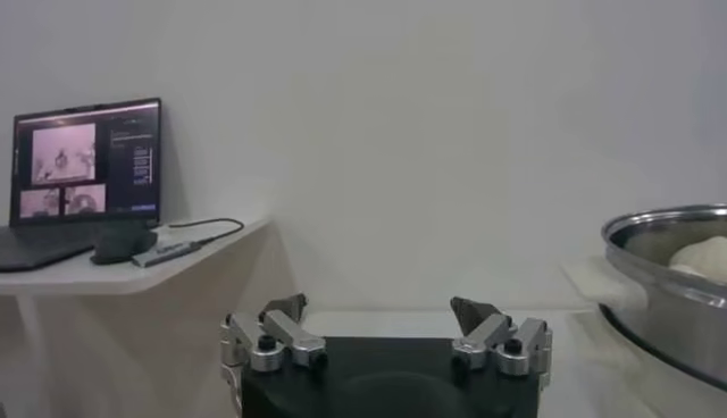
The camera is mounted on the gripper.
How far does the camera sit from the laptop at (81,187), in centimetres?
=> 77.4 cm.
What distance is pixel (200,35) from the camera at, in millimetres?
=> 734 mm.
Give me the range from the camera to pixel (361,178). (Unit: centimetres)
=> 70.5 cm.
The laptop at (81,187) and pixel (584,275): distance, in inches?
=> 35.9 in.
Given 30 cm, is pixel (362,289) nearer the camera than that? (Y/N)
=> N.
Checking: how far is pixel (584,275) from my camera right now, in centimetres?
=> 33.8 cm.
